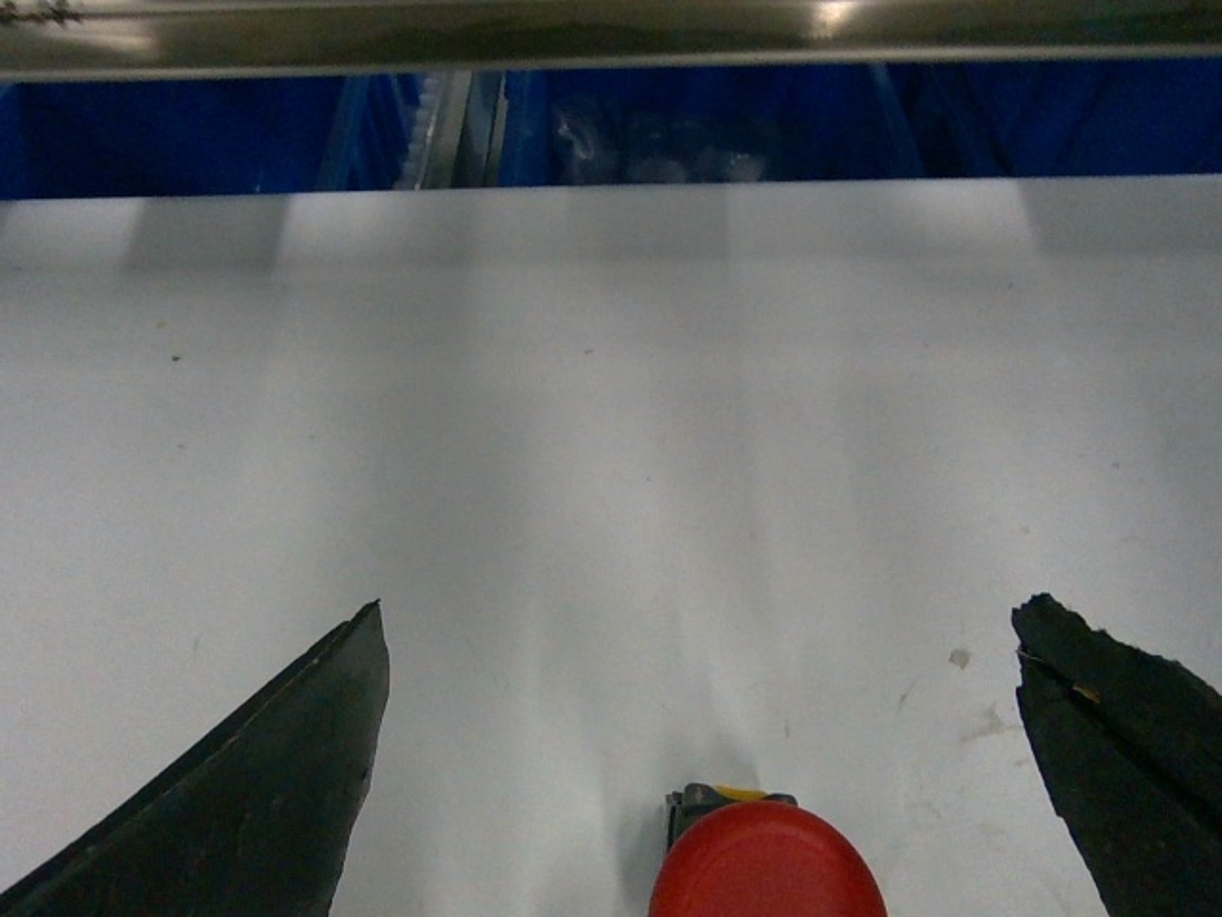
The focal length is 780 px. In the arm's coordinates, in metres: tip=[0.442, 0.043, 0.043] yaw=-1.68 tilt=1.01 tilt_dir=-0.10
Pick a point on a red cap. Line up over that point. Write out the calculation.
Red cap: pixel (768, 866)
Where the gripper would land: (676, 760)
Offset right in the picture ≈ 0.011 m
Offset up in the picture ≈ -0.024 m
Picture right, in the arm's axes = (cos(yaw), sin(yaw)) = (cos(-1.68), sin(-1.68)) = (-0.109, -0.994)
Picture up, in the arm's axes = (-sin(yaw), cos(yaw)) = (0.994, -0.109)
Move = offset right * picture right + offset up * picture up = 0.011 * (-0.109, -0.994) + (-0.024) * (0.994, -0.109) = (-0.025, -0.008) m
New position = tip + move = (0.442, 0.043) + (-0.025, -0.008) = (0.417, 0.035) m
Length of the move = sqrt((-0.025)^2 + (-0.008)^2) = 0.026 m
Already lined up (within 0.02 m)? 0.026 >= 0.02, so no
